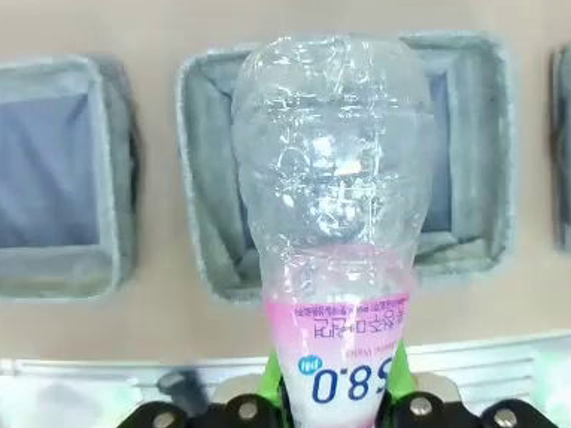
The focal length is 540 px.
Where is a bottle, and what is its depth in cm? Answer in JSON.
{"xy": [334, 121], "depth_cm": 10.5}
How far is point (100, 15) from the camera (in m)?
0.493
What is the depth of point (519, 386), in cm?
74.3
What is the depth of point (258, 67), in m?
0.113
